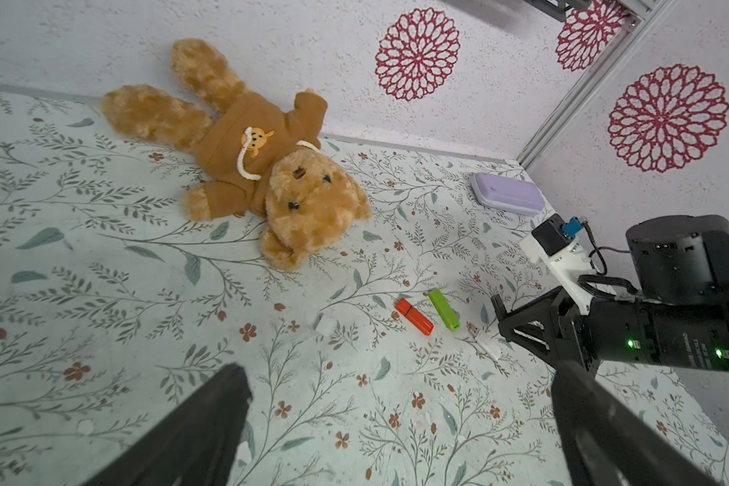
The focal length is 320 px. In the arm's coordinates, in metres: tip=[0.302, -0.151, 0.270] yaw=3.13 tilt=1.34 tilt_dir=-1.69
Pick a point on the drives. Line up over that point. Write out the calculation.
Drives: at (416, 318)
Where the gripper would land: below the picture
Gap right in the picture ≈ 0.129 m
Gap up in the picture ≈ 0.180 m
Picture right, in the arm's axes = (cos(yaw), sin(yaw)) = (cos(3.13), sin(3.13)) = (-1.000, 0.012)
Picture up, in the arm's axes = (-sin(yaw), cos(yaw)) = (-0.012, -1.000)
Move = gap right · picture right + gap up · picture up = 0.129 · (-1.000, 0.012) + 0.180 · (-0.012, -1.000) = (-0.131, -0.178) m
Goal = tip + move = (0.302, -0.151) + (-0.131, -0.178) = (0.171, -0.329) m
Distance to move = √((-0.131)² + (-0.178)²) = 0.221 m
Lined up before moving (within 0.02 m)? 0.221 ≥ 0.02, so no
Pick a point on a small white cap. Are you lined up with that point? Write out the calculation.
Small white cap: at (326, 323)
Where the gripper would land: below the picture
Gap right in the picture ≈ 0.016 m
Gap up in the picture ≈ 0.152 m
Picture right, in the arm's axes = (cos(yaw), sin(yaw)) = (cos(3.13), sin(3.13)) = (-1.000, 0.012)
Picture up, in the arm's axes = (-sin(yaw), cos(yaw)) = (-0.012, -1.000)
Move = gap right · picture right + gap up · picture up = 0.016 · (-1.000, 0.012) + 0.152 · (-0.012, -1.000) = (-0.018, -0.152) m
Goal = tip + move = (0.302, -0.151) + (-0.018, -0.152) = (0.284, -0.303) m
Distance to move = √((-0.018)² + (-0.152)²) = 0.153 m
Lined up (within 0.02 m)? 0.153 ≥ 0.02, so no
